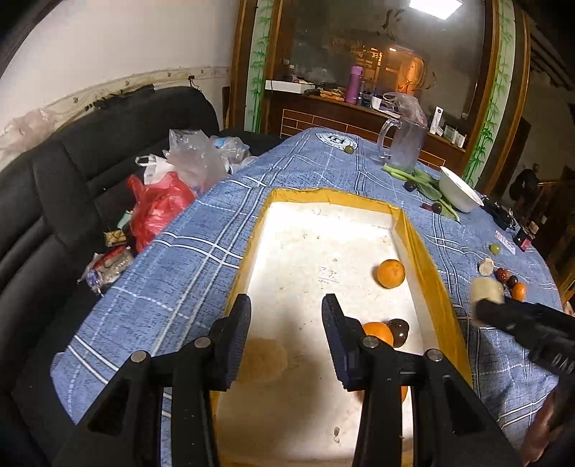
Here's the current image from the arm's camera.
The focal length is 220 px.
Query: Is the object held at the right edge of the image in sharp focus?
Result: No, the object held at the right edge appears blurred.
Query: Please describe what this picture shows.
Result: The picture shows black gripper fingers over a white tray with a yellow rim holding several round, fruit-like items, set on a cloth-covered table beside a black padded seat, with a mirror in the background.
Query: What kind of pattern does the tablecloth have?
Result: The tablecloth has a mottled pattern of blue and white.
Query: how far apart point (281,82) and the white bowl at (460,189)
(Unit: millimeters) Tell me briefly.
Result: About 1051 millimetres.
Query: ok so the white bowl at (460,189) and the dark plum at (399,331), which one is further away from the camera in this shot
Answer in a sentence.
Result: That would be the white bowl.
